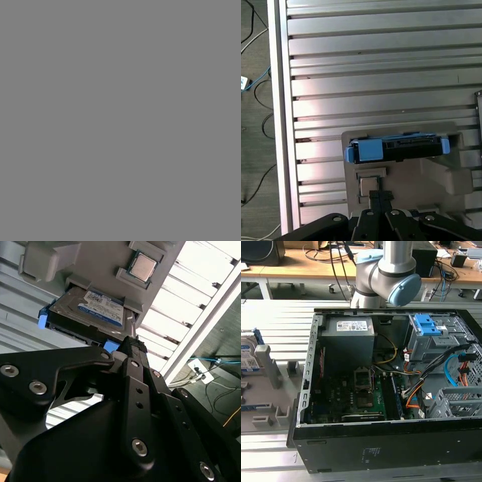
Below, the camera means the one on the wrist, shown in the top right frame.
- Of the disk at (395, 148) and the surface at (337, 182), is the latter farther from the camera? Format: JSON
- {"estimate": true}
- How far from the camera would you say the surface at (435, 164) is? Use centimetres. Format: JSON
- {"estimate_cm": 29.7}
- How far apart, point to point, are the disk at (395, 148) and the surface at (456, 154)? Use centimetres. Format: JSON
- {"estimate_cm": 20.9}
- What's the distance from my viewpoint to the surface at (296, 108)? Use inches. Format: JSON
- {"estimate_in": 15.0}
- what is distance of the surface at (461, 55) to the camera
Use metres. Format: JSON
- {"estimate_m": 0.388}
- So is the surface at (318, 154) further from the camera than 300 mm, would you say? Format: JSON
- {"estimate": true}
